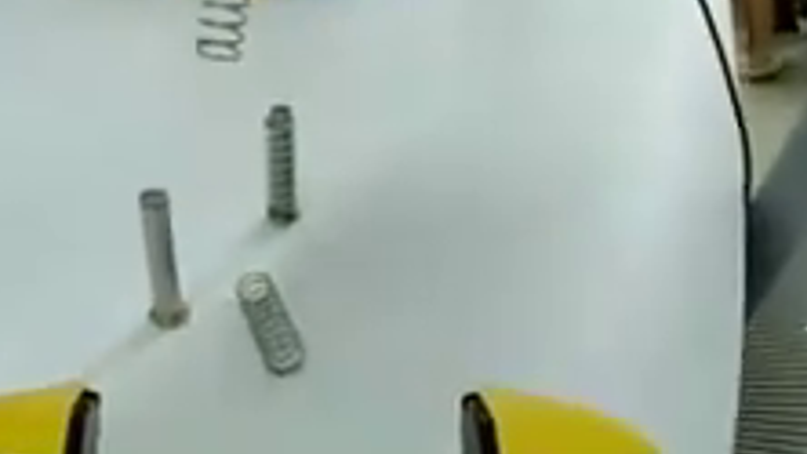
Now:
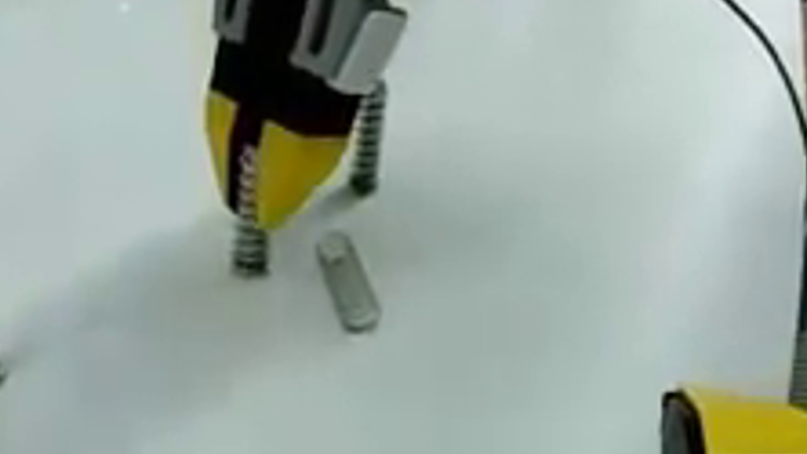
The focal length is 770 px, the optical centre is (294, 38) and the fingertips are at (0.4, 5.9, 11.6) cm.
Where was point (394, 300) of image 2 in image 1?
[319, 335]
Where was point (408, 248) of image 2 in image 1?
[334, 276]
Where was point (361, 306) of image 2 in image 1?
[285, 347]
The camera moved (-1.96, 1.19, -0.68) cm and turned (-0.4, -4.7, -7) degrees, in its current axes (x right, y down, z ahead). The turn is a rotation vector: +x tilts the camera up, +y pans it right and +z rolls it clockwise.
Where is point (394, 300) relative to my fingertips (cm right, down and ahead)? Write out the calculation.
In image 1: (319, 335)
Lens distortion: too large to triangulate
Depth: about 29.5 cm
Right of the camera: about 4.0 cm
Down from the camera: about 10.5 cm
Offset = (right, down, depth) - fingertips = (4.0, 10.5, 29.5) - (0.4, 5.9, 11.6) = (3.6, 4.6, 17.9) cm
Between the fingers? no
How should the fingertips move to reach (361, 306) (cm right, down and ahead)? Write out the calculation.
In image 1: (285, 347)
Lens distortion: too large to triangulate
Depth: about 28.0 cm
Right of the camera: about 2.6 cm
Down from the camera: about 10.2 cm
Offset = (right, down, depth) - fingertips = (2.6, 10.2, 28.0) - (0.4, 5.9, 11.6) = (2.2, 4.3, 16.4) cm
Between the fingers? no
